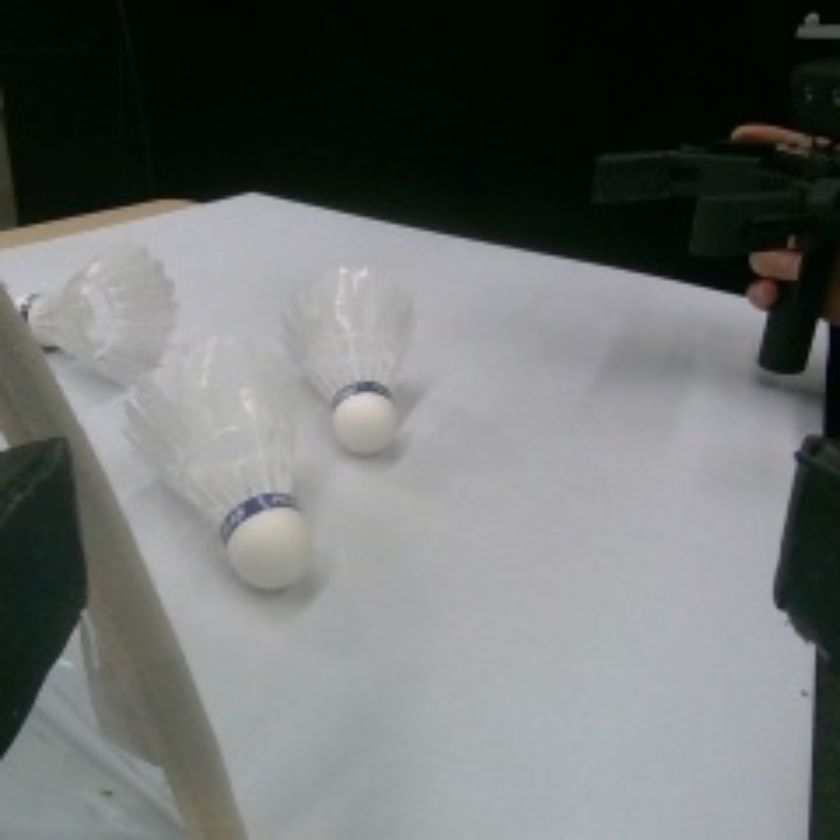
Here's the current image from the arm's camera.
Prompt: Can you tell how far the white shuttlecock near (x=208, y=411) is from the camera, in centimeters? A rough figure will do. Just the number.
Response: 25

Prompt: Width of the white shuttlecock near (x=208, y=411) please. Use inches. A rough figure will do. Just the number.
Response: 2

